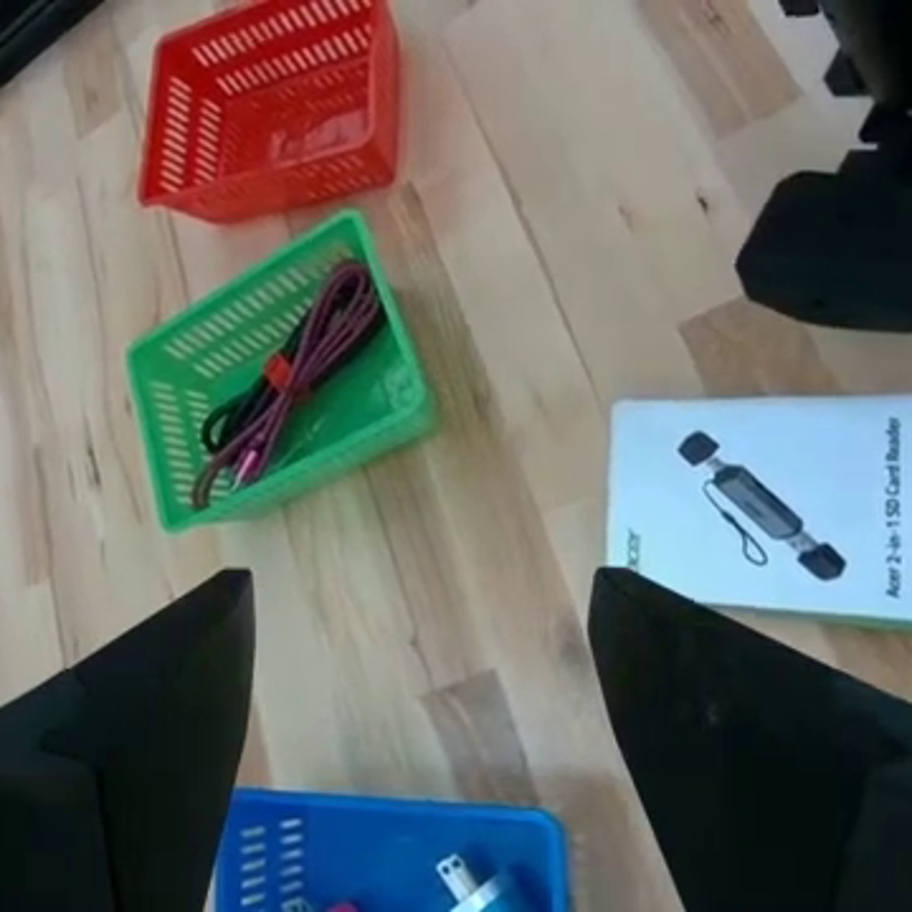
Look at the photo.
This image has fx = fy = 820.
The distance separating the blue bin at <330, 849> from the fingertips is 31.9 centimetres.
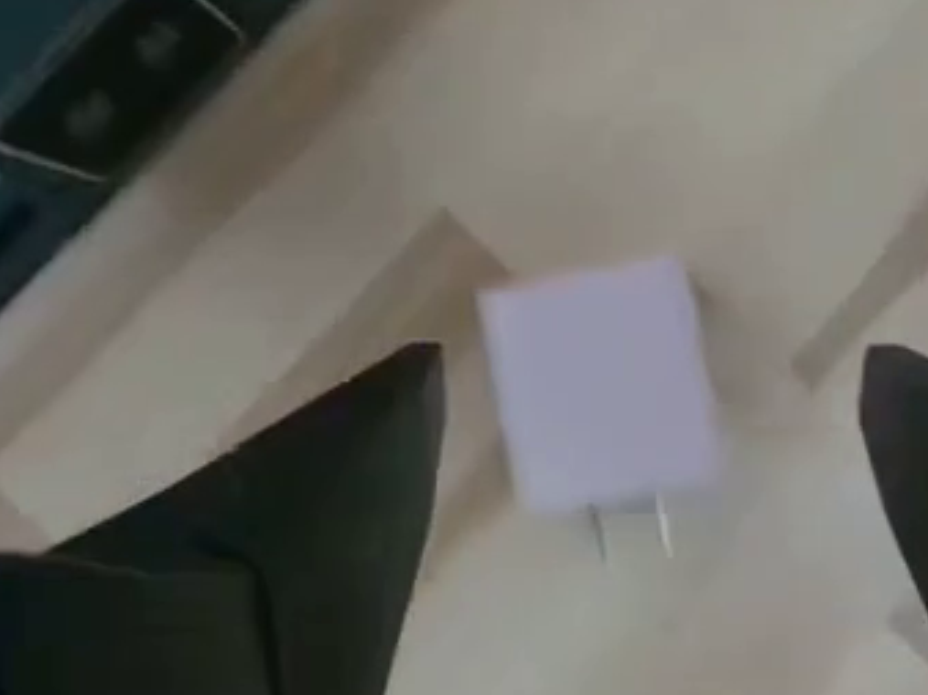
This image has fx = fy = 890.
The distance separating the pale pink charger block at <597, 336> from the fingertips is 5.9 centimetres.
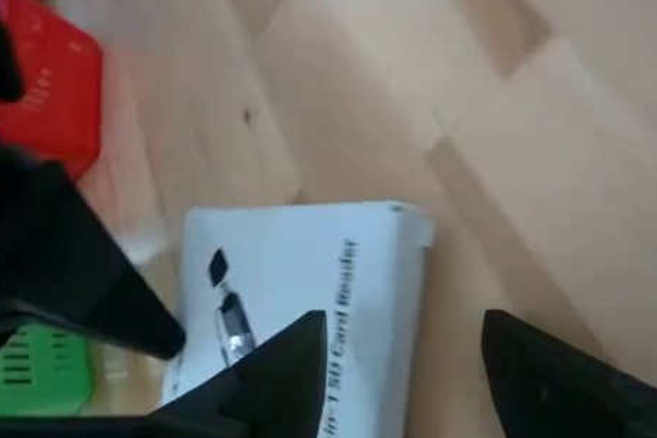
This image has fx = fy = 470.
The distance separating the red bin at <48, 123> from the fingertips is 27.8 centimetres.
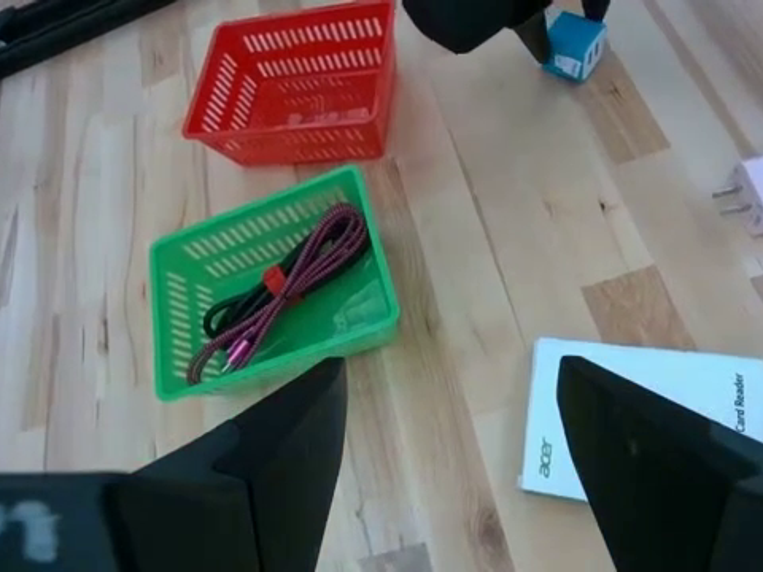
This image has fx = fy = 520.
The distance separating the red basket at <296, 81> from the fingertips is 40.4 centimetres.
